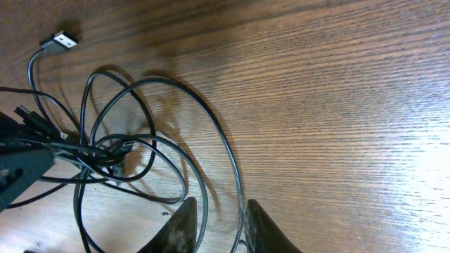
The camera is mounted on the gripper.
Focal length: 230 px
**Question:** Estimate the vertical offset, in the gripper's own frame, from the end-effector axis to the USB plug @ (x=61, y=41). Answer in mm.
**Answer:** Go 58 millimetres up.

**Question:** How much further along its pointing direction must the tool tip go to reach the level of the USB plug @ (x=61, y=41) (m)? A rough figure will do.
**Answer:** The USB plug @ (x=61, y=41): 0.12 metres.

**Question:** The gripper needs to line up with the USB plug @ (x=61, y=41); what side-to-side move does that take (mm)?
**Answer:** 127 millimetres left or so.

